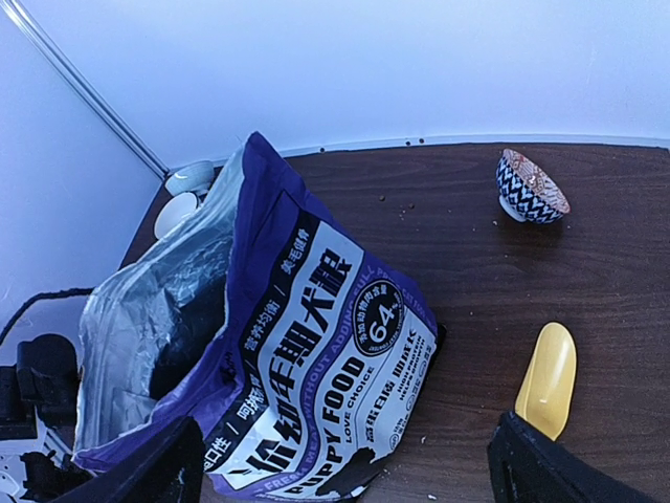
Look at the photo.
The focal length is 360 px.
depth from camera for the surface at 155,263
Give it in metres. 0.205 m
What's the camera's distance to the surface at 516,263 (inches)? 16.6 in
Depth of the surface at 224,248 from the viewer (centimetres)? 23.5 cm
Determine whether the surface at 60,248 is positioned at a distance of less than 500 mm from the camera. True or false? False
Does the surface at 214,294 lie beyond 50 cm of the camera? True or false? False
